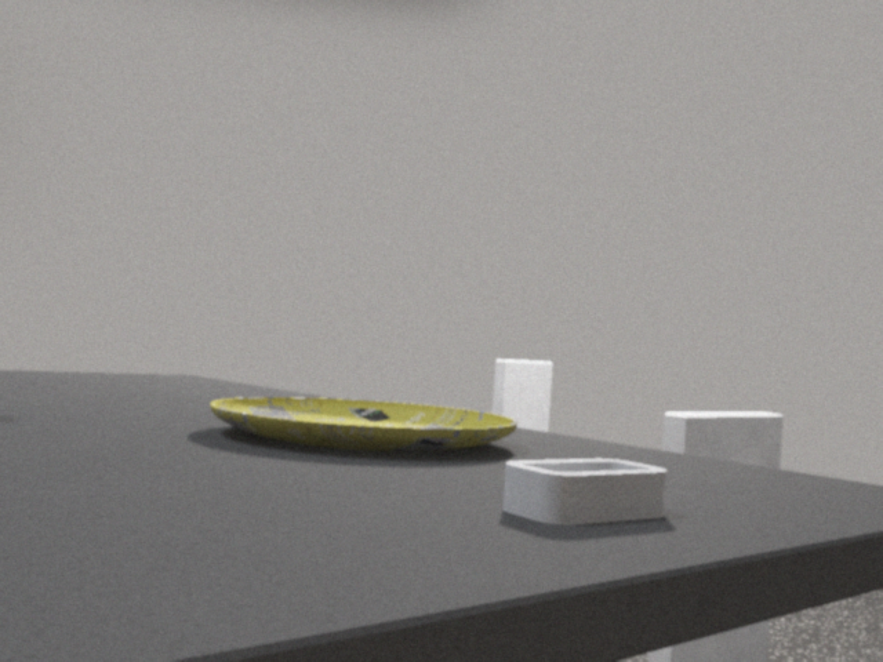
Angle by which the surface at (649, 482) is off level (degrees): 90 degrees
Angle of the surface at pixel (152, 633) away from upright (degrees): 90 degrees
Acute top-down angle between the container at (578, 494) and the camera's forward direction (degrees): 55 degrees
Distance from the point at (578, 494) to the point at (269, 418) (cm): 26.1 cm
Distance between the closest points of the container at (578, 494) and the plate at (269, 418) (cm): 14.7 cm
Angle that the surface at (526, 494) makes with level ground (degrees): 90 degrees
